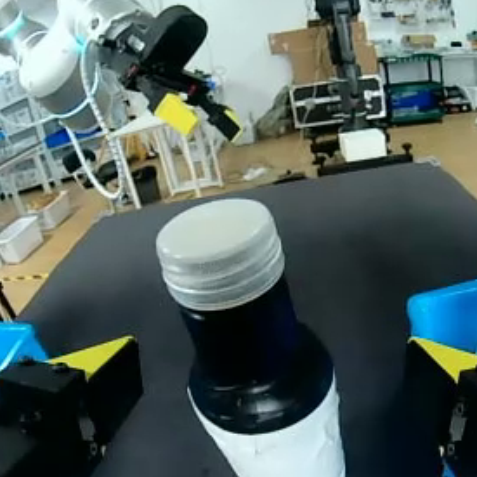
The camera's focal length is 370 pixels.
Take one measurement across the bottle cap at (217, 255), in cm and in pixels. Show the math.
Physical span ≈ 3.9 cm
Edge pixels: (161, 270), (280, 240)
Apparent span = √((280 - 161)² + (270 - 240)²) = 123 px
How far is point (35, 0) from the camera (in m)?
3.081
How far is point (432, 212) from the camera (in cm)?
49.3
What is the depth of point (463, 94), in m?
3.821
